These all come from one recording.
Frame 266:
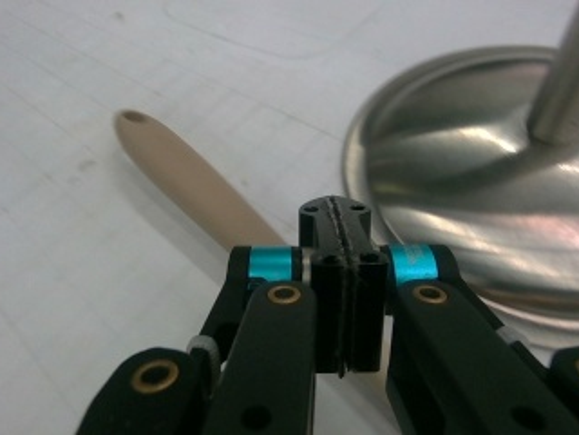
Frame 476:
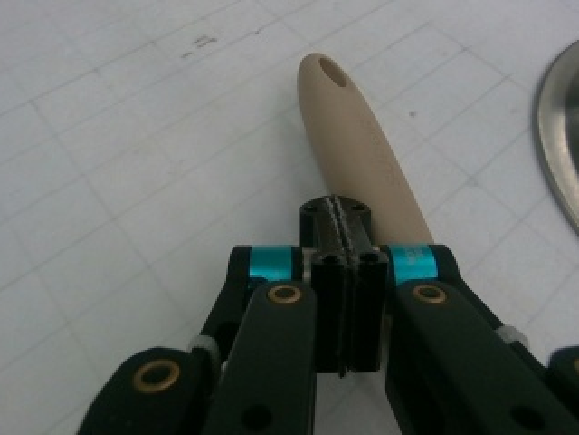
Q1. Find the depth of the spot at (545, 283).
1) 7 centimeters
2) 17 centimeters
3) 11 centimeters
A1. 3) 11 centimeters

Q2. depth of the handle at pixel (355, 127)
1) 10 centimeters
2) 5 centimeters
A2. 1) 10 centimeters

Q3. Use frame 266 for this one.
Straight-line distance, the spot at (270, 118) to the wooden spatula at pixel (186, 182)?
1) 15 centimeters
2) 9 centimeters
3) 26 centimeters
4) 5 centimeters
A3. 4) 5 centimeters

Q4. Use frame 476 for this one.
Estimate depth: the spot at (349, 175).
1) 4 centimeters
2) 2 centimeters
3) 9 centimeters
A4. 3) 9 centimeters

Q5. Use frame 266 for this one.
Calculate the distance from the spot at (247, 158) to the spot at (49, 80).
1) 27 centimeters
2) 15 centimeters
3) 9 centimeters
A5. 2) 15 centimeters

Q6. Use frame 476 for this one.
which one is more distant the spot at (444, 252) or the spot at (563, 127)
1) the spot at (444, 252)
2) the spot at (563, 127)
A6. 2) the spot at (563, 127)

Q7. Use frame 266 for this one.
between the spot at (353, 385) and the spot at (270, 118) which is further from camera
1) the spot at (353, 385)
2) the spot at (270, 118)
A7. 2) the spot at (270, 118)

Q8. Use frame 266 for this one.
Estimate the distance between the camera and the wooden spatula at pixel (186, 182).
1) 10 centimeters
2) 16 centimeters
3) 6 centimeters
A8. 2) 16 centimeters

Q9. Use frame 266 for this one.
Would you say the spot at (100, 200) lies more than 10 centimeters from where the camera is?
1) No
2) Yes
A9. 2) Yes

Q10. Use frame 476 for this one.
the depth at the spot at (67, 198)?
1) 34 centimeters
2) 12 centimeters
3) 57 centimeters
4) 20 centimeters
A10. 2) 12 centimeters

